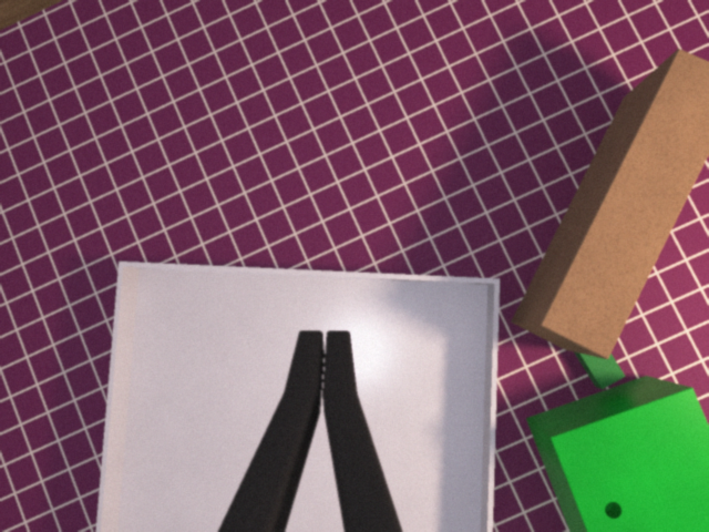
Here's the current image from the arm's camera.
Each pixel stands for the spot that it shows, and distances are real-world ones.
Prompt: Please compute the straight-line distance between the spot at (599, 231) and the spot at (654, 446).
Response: 6.0 inches

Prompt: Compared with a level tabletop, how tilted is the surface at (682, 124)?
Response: 0°

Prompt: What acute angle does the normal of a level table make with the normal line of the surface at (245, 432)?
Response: 0°

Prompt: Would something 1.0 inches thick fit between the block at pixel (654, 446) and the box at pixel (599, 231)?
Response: Yes

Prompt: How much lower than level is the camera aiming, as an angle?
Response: 84°

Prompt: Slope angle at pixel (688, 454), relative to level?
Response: 0°

